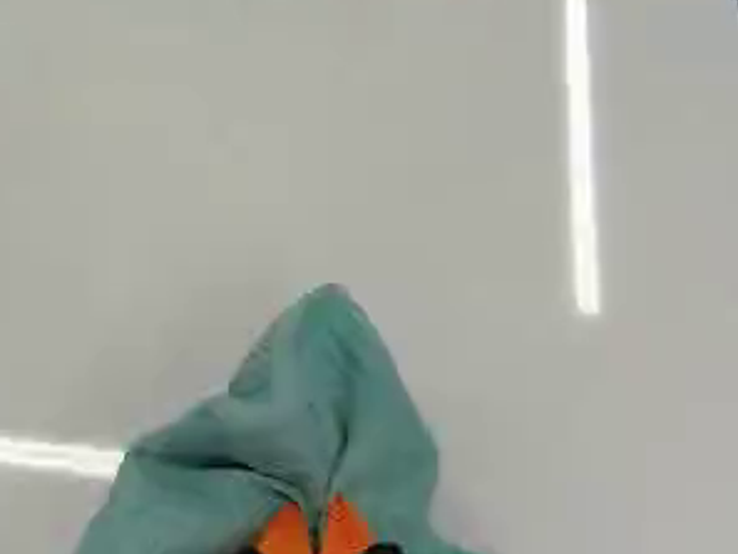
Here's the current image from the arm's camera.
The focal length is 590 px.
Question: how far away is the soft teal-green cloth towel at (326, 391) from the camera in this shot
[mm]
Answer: Looks like 206 mm.

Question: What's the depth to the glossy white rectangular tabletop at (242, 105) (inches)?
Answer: About 15.2 in from the camera.

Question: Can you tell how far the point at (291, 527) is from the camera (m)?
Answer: Roughly 0.160 m.

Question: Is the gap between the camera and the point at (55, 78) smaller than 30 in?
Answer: yes

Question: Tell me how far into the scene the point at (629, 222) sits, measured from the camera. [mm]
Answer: Looks like 379 mm.

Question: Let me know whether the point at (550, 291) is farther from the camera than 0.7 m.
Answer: no

